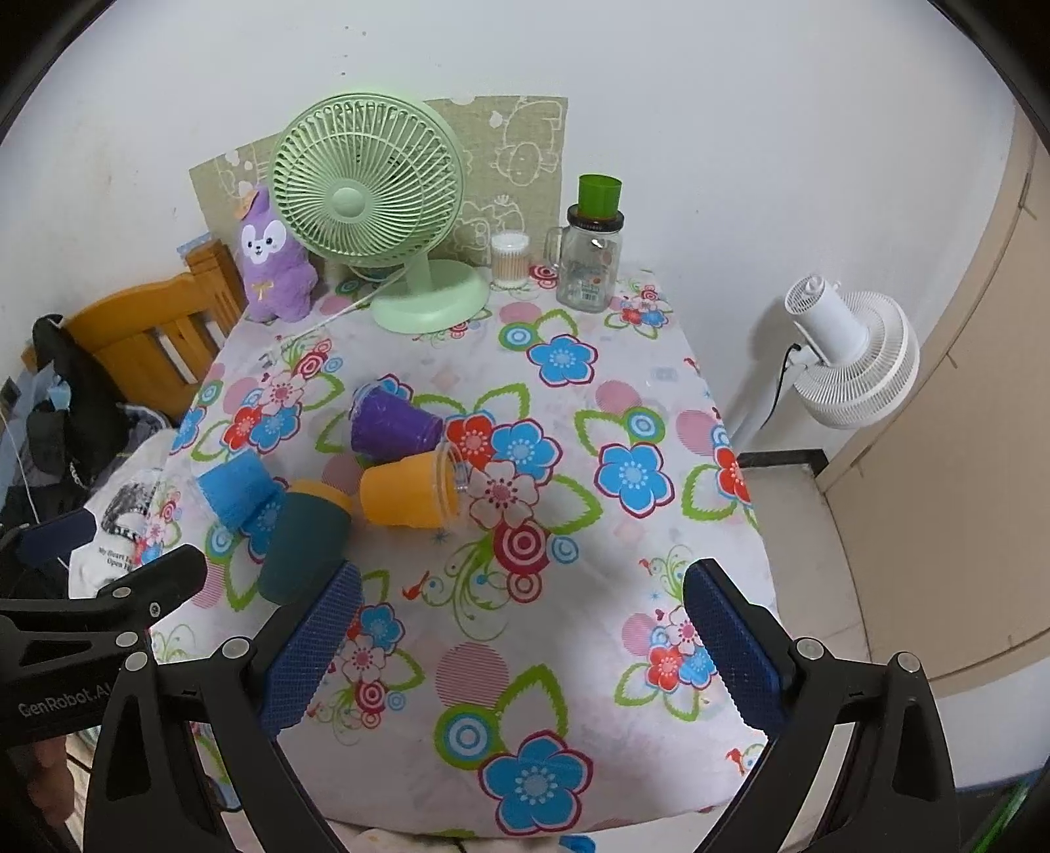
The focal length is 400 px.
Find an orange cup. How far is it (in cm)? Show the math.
Location: (417, 490)
Opposite edges: (402, 459), (426, 528)
Size in the image = √((426 − 402)² + (528 − 459)²) = 73 px
True size ≈ 6.1 cm
Distance = focal length × true size ÷ size in the image = 400 × 6.1 ÷ 73 = 33.4 cm
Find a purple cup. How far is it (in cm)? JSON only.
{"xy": [388, 428], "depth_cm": 35.7}
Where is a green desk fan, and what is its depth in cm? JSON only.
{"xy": [366, 173], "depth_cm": 29.3}
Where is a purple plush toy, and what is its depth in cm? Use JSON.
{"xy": [279, 277], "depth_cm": 48.5}
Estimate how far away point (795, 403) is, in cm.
100.2
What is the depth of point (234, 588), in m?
0.313
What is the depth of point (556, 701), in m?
0.274
